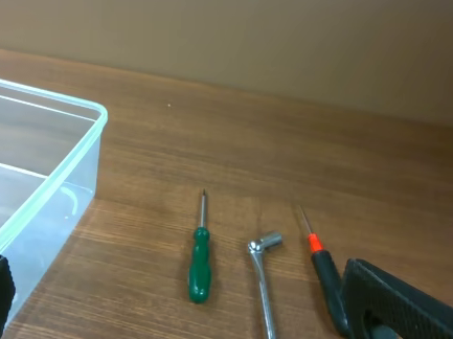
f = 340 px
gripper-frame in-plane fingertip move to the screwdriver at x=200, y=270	Right by 1.7 centimeters, down by 13.5 centimeters
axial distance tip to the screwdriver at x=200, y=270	14.0 centimeters
